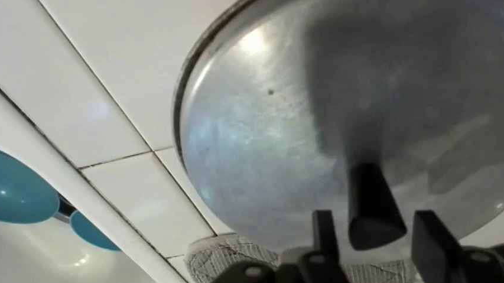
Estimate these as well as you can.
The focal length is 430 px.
If a person looks straight into the lens, is the round lid @ 265,136 on their right side relative to the black knob @ 373,207?

yes

If a bug swapped left and right in a detector, which object would it wrongly call the left one, the round lid @ 265,136 or the black knob @ 373,207?

the black knob

